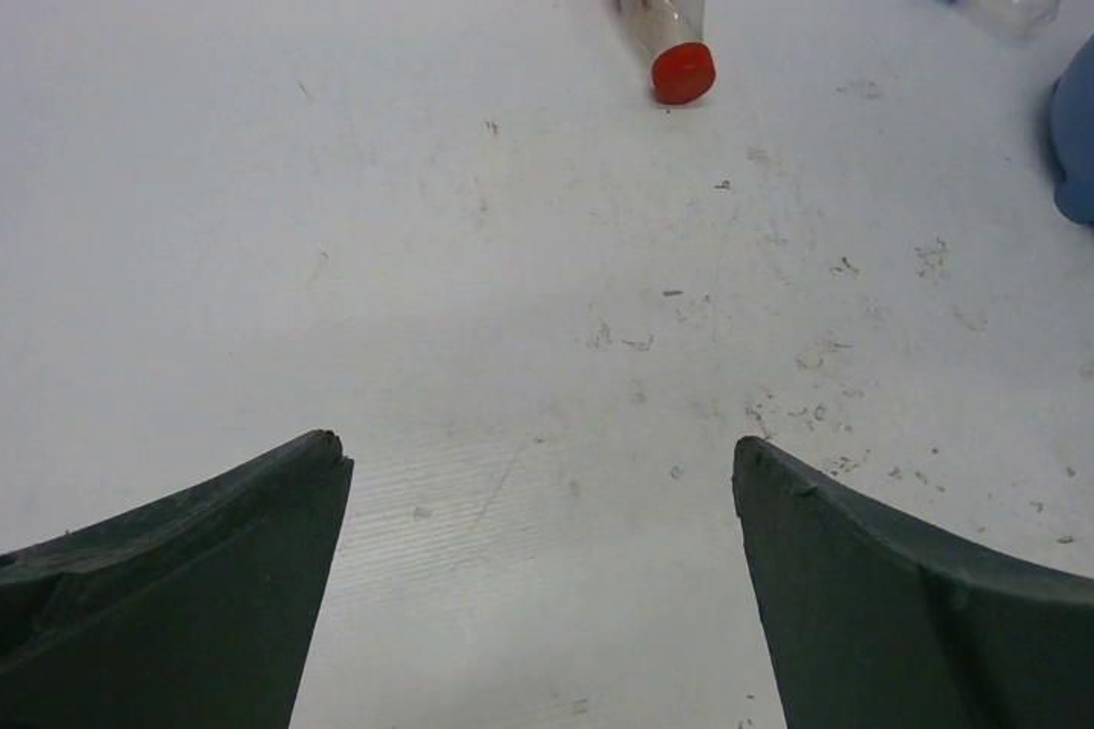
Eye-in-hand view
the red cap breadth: 0.04 m
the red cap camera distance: 0.42 m
